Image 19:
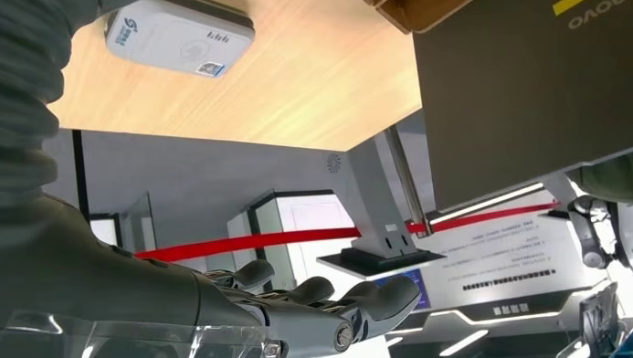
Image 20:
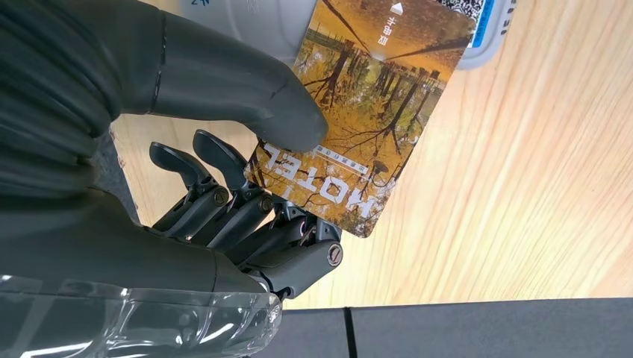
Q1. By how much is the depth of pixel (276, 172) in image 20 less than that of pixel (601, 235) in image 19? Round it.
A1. 2.11 m

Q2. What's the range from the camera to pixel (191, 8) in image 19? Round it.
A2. approximately 0.37 m

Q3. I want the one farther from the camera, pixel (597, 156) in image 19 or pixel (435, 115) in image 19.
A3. pixel (435, 115) in image 19

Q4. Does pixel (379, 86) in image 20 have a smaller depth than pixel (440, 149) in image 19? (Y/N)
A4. Y

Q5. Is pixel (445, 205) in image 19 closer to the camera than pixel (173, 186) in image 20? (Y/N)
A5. N

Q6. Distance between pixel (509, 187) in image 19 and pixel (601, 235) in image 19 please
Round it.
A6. approximately 2.46 m

